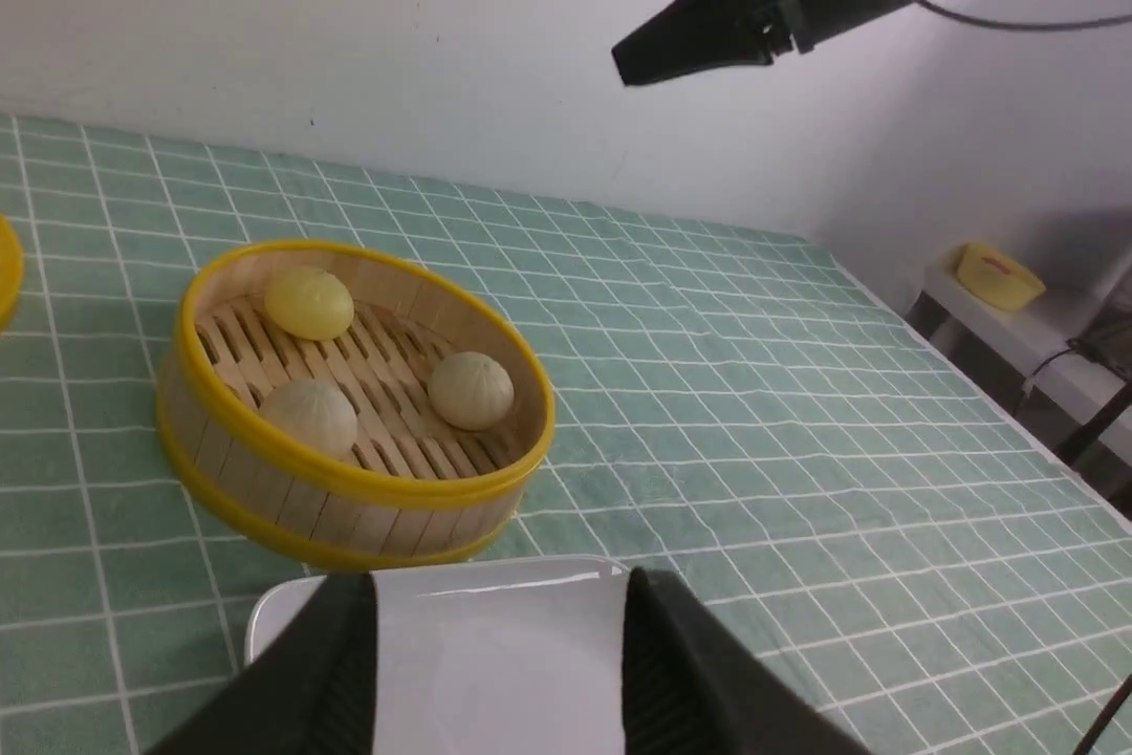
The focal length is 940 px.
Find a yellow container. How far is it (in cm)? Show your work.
Position in the image: (994, 276)
Edge pixels: (960, 257), (1030, 300)
Apparent size = sqrt((1030 - 960)^2 + (300 - 257)^2) = 82 px
Physical size: about 10.5 cm
Depth = focal length * physical size / apparent size = 940 * 10.5 / 82 = 120.4 cm
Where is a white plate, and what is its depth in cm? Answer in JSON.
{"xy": [500, 630], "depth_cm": 47.5}
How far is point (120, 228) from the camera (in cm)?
64.4
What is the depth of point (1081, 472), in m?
1.081
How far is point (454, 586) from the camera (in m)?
0.476
